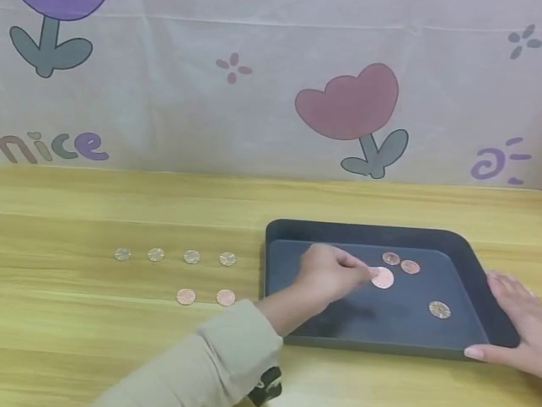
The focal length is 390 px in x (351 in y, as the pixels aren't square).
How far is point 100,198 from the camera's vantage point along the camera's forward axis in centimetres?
60.7

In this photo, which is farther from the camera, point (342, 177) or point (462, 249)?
point (342, 177)

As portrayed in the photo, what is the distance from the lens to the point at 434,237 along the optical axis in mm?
596

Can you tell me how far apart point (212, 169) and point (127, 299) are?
11.47 inches

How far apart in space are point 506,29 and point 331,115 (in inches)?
9.68

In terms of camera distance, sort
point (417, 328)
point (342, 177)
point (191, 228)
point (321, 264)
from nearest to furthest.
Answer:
point (321, 264)
point (417, 328)
point (191, 228)
point (342, 177)

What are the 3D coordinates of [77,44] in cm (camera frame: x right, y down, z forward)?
(-26.7, -24.4, 49.4)

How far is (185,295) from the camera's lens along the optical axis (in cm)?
49.5

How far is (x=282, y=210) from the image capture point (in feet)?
2.006

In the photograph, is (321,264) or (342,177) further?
(342,177)

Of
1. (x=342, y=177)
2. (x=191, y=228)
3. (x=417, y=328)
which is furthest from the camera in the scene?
(x=342, y=177)

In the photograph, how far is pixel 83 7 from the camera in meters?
0.457

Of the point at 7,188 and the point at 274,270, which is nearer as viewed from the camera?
the point at 274,270

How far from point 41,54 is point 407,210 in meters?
0.597

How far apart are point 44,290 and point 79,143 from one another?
0.935 ft

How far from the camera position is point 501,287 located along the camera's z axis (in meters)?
0.505

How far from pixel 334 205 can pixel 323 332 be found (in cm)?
22.4

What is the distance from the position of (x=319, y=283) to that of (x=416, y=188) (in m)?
0.390

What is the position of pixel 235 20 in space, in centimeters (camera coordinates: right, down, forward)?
(-4.3, -25.6, 46.9)

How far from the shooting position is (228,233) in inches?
22.82

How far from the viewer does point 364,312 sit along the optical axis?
1.654ft

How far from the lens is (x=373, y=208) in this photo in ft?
2.050

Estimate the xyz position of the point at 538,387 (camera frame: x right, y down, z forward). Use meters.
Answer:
(0.273, 0.209, 0.465)
